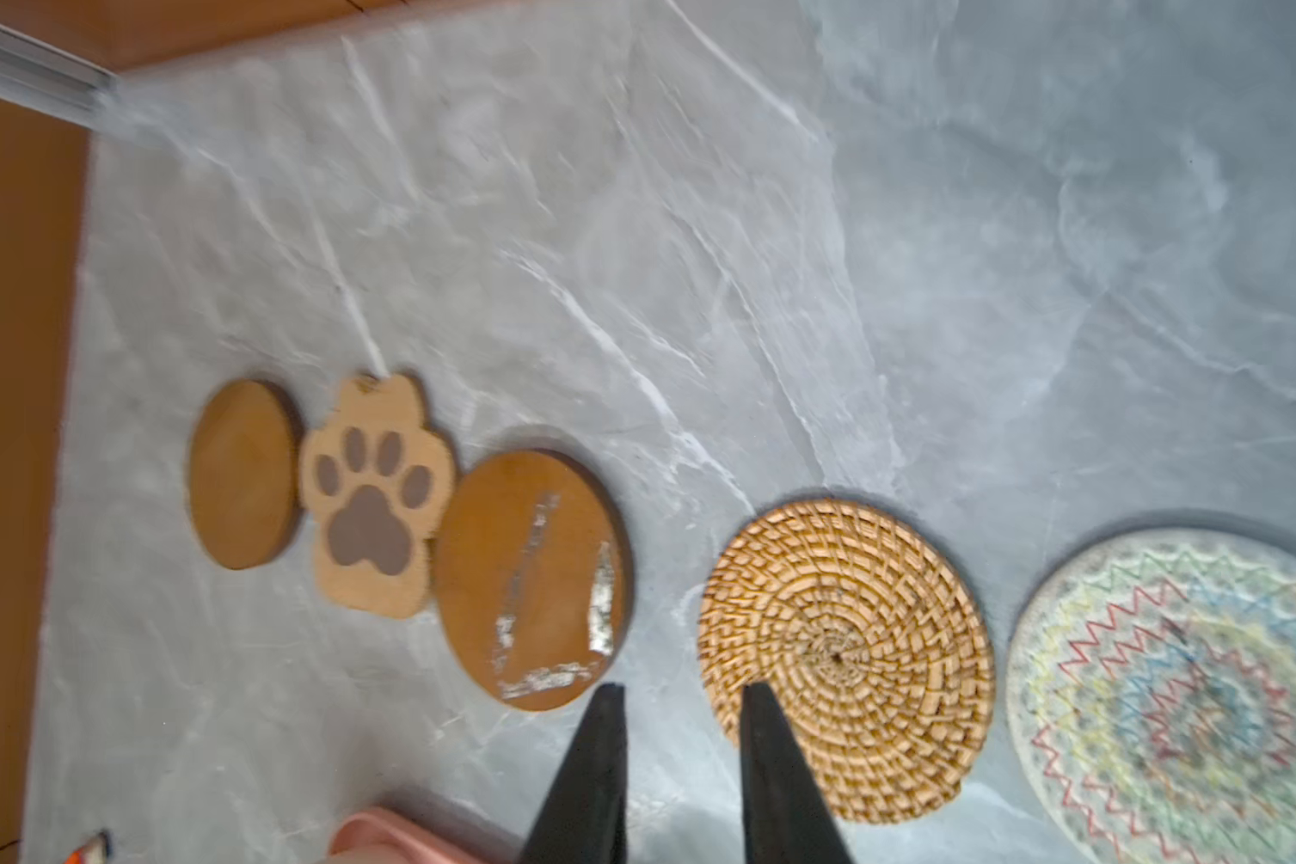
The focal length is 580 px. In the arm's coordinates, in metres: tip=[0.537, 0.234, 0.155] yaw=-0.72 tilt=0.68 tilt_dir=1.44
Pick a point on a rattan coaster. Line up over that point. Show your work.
Rattan coaster: at (841, 615)
Going straight down, the gripper lands at: (835, 556)
Gap right in the picture ~ 0.002 m
Gap up in the picture ~ -0.020 m
Picture right, in the arm's axes = (cos(yaw), sin(yaw)) = (cos(-0.72), sin(-0.72)) = (0.752, -0.659)
Picture up, in the arm's axes = (-sin(yaw), cos(yaw)) = (0.659, 0.752)
Move = gap right * picture right + gap up * picture up = 0.002 * (0.752, -0.659) + (-0.020) * (0.659, 0.752) = (-0.012, -0.016) m
Goal = tip + move = (0.537, 0.234) + (-0.012, -0.016) = (0.525, 0.218) m
Length of the move = sqrt((-0.012)**2 + (-0.016)**2) = 0.02000 m
Already lined up (within 0.02 m)? 0.02000 >= 0.02, so no
